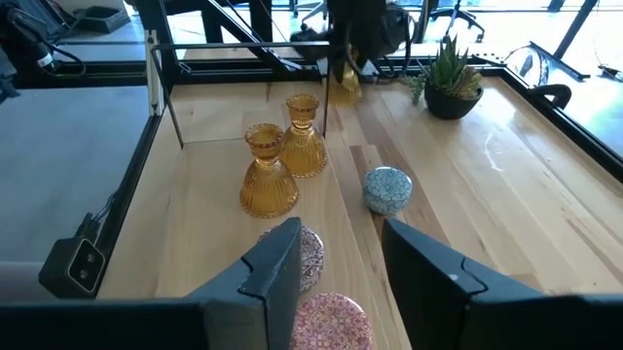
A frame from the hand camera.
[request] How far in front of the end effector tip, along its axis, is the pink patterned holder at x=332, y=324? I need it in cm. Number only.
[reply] 8.6
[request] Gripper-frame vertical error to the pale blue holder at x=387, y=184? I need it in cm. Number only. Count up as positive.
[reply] -9.8
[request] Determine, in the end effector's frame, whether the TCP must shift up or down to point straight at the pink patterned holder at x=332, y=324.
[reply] down
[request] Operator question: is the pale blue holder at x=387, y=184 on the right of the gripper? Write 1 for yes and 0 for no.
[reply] 1
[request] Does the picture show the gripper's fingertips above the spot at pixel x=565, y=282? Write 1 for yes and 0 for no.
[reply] 1
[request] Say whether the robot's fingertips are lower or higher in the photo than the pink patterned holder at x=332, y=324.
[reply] higher
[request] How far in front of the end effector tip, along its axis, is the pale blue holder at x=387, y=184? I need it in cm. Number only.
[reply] 28.2
